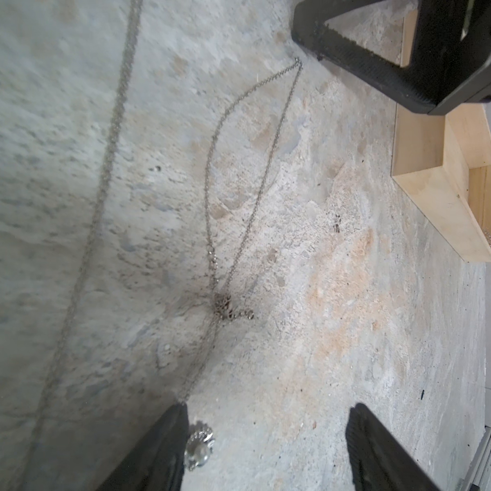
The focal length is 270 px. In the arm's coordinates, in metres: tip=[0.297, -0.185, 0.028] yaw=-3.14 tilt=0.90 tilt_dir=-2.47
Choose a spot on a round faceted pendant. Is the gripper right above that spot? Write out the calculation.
Round faceted pendant: at (198, 444)
Where the gripper would land: (225, 391)
Error right in the image ≈ -0.013 m
Error up in the image ≈ -0.015 m
Image right, in the arm's axes = (cos(yaw), sin(yaw)) = (cos(-3.14), sin(-3.14)) = (-1.000, -0.002)
Image up, in the arm's axes = (-sin(yaw), cos(yaw)) = (0.002, -1.000)
Move = error right · image right + error up · image up = -0.013 · (-1.000, -0.002) + (-0.015) · (0.002, -1.000) = (0.013, 0.015) m
Target = tip + move = (0.297, -0.185) + (0.013, 0.015) = (0.310, -0.170) m
Distance to move = √(0.013² + 0.015²) = 0.01985 m
Lined up (within 0.02 m)? 0.01985 < 0.02, so yes
